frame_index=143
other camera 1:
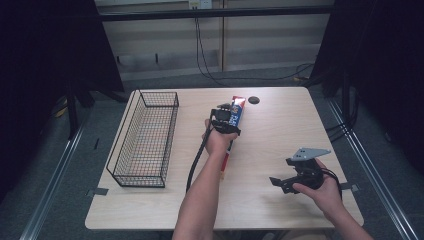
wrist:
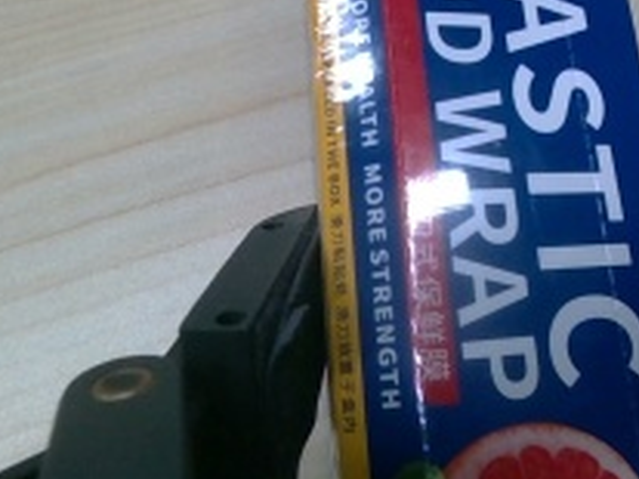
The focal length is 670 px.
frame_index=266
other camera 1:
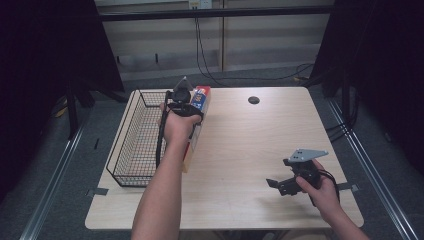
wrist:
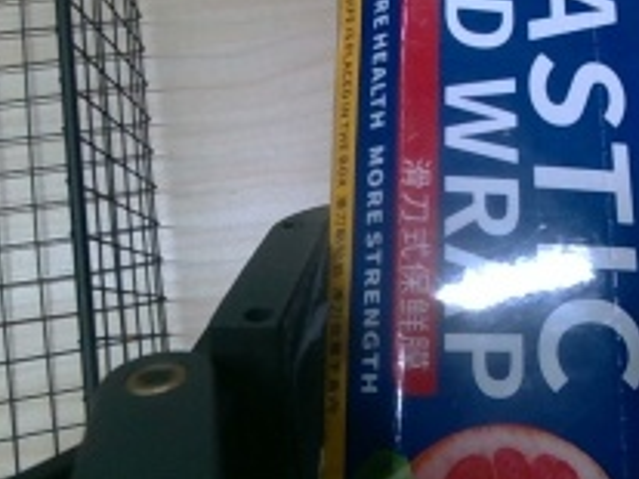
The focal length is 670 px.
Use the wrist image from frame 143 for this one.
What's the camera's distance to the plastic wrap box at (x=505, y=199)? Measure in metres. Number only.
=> 0.077
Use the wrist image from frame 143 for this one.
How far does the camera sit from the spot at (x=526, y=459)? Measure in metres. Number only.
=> 0.069
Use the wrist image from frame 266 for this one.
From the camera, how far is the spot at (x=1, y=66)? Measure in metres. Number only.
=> 0.263
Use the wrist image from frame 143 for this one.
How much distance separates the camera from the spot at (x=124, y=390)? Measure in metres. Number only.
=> 0.070
